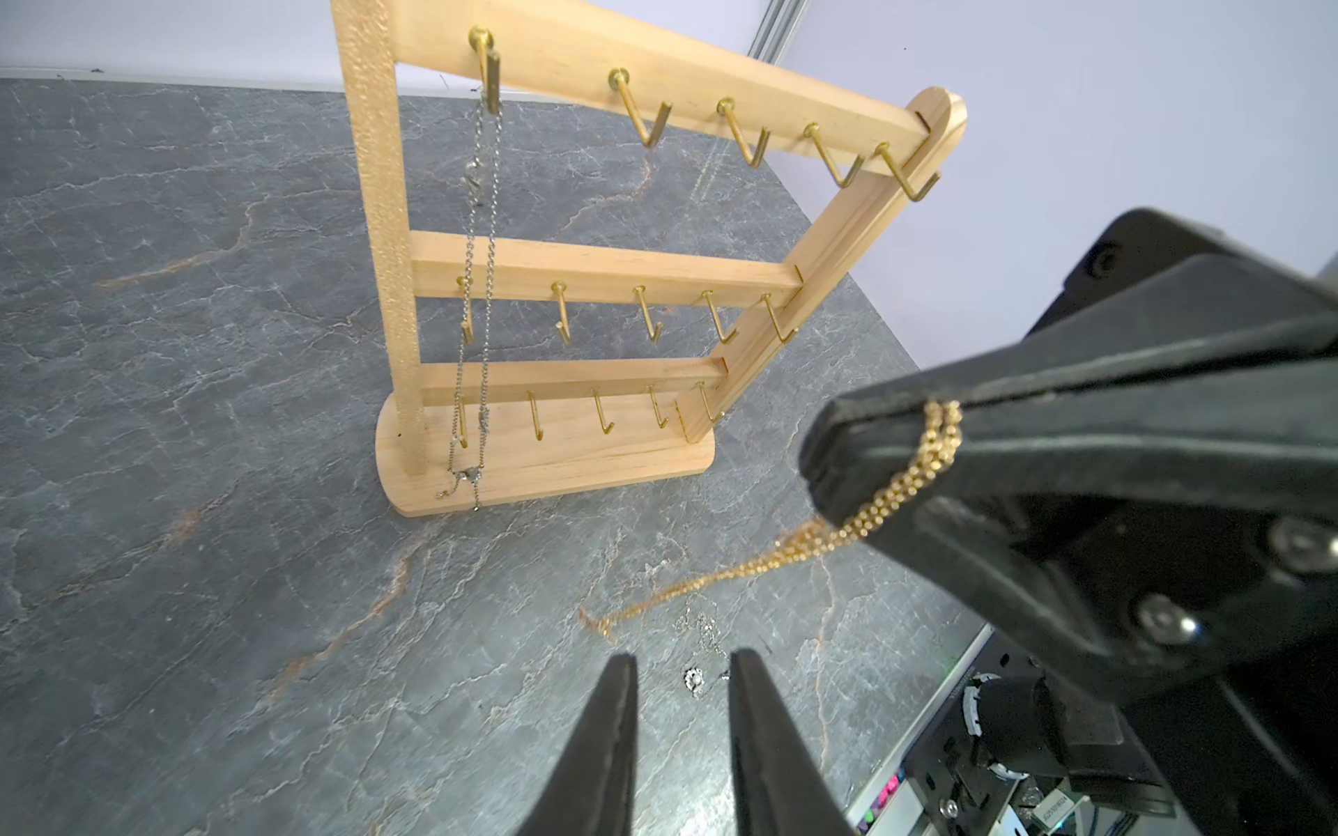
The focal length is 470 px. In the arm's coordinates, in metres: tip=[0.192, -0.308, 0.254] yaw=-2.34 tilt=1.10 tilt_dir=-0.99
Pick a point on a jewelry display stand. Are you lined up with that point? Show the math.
Jewelry display stand: at (624, 445)
Spot straight below the gripper: (519, 723)
Offset right in the image ≈ 0.050 m
Offset up in the image ≈ 0.178 m
Image right, in the arm's axes = (cos(yaw), sin(yaw)) = (cos(-2.34), sin(-2.34)) = (-0.696, -0.718)
Image up, in the arm's axes = (-sin(yaw), cos(yaw)) = (0.718, -0.696)
Move = offset right × image right + offset up × image up = 0.050 × (-0.696, -0.718) + 0.178 × (0.718, -0.696) = (0.093, -0.160) m
Target = tip + move = (0.192, -0.308) + (0.093, -0.160) = (0.285, -0.468) m
Distance to move = √(0.093² + (-0.160)²) = 0.185 m
Lined up (within 0.02 m)? 0.185 ≥ 0.02, so no
